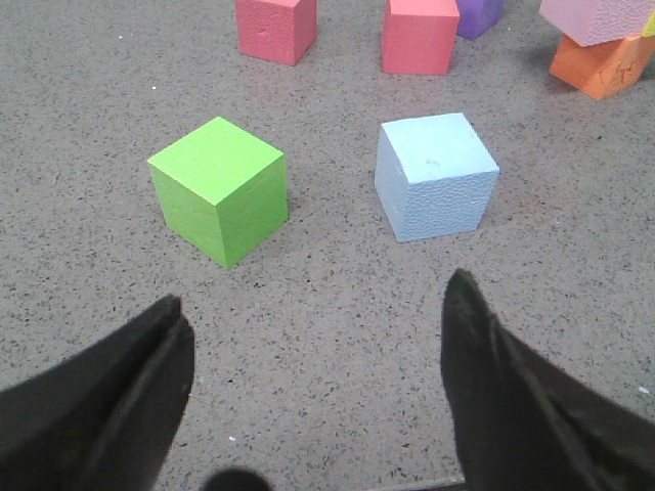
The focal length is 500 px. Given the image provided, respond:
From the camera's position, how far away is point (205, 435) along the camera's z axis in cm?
26.0

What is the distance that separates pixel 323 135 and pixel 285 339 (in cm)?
19.4

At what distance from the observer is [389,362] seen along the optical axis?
0.948ft

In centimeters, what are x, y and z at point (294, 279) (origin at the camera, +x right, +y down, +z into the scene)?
(-2.2, 3.7, 32.5)

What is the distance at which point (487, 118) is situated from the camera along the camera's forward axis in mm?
448

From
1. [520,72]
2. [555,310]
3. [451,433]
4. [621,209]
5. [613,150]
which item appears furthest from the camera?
[520,72]

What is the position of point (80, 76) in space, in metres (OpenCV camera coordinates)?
(-0.232, -0.137, 0.474)

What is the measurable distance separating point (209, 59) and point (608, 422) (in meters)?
0.494

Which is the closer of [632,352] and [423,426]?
[423,426]

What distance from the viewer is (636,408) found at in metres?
0.275

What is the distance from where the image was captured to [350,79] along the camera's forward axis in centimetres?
48.4

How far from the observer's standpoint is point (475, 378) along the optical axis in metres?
0.099

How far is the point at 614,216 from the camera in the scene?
37.0 centimetres

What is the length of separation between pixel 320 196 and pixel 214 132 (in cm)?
9.3

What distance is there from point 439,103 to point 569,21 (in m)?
0.122

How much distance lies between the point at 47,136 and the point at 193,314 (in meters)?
0.222

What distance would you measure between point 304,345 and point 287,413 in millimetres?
41

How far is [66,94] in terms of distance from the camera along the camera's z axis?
0.453 m

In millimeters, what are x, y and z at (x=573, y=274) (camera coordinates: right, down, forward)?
(162, 34, 334)

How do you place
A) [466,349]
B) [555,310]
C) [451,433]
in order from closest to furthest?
[466,349]
[451,433]
[555,310]

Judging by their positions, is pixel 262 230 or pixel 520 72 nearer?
pixel 262 230

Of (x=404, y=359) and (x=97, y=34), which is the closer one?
(x=404, y=359)

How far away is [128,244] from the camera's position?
1.118 feet
